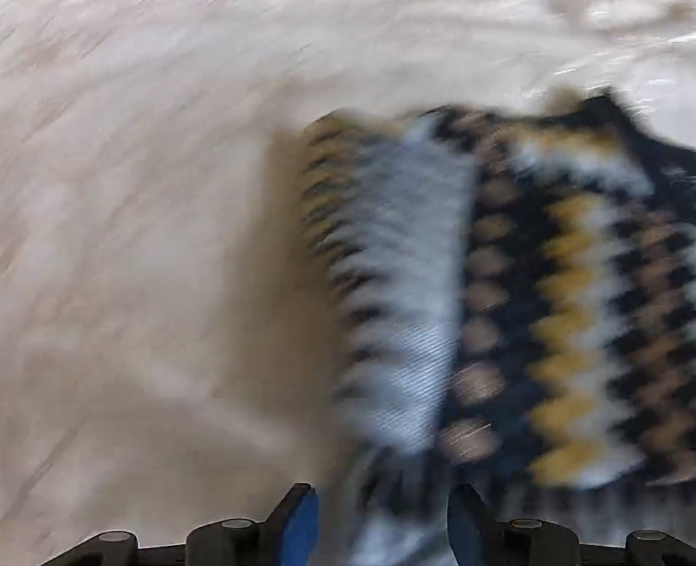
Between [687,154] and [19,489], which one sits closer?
[19,489]

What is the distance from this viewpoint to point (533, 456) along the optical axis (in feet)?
0.503

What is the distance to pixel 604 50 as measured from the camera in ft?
1.042

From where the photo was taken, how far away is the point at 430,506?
14.6 cm

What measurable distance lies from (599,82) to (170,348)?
0.269 metres

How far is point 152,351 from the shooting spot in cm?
17.6

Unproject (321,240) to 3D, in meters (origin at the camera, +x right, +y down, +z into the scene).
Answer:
(-0.009, -0.015, 0.197)

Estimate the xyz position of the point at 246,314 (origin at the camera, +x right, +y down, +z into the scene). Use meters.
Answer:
(-0.034, 0.010, 0.184)

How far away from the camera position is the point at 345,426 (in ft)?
0.543

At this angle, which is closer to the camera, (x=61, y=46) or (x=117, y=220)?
(x=117, y=220)

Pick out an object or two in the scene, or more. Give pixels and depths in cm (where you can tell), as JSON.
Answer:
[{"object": "white bedspread", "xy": [53, 244], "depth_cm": 19.8}, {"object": "small knitted sweater", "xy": [615, 319]}]

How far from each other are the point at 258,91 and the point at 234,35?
0.065 meters

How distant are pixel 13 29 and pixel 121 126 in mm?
190

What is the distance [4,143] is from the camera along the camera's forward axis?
0.789ft

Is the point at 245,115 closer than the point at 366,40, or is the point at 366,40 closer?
the point at 245,115

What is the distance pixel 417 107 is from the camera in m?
0.256

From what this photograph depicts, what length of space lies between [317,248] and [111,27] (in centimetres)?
23.6

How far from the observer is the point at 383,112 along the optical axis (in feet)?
0.826
